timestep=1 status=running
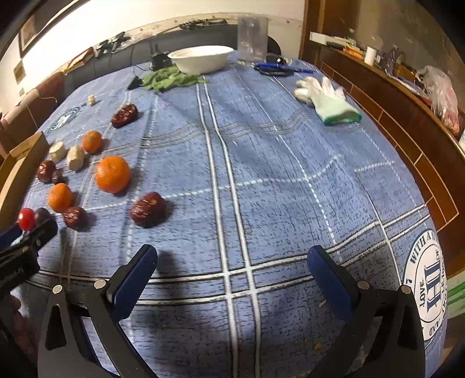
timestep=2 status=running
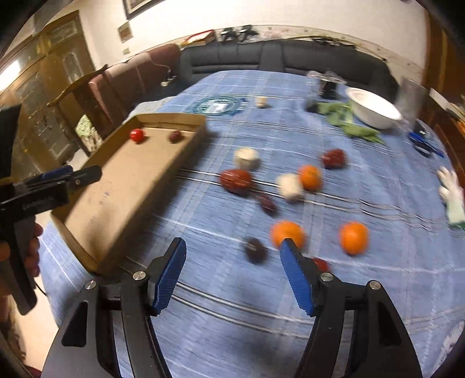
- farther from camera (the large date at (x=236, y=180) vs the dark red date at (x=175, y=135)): dark red date
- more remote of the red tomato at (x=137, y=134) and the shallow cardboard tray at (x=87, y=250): red tomato
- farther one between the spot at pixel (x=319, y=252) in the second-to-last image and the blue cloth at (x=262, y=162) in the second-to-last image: blue cloth at (x=262, y=162) in the second-to-last image
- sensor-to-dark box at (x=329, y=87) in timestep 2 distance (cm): 35
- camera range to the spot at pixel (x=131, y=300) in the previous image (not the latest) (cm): 6
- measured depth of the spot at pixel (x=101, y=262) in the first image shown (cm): 11
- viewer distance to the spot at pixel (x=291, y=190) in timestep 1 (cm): 14
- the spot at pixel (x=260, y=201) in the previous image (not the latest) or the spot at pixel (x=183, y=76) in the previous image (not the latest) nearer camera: spot at pixel (x=260, y=201) in the previous image (not the latest)
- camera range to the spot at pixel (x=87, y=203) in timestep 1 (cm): 14
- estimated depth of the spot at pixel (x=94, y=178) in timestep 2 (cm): 13
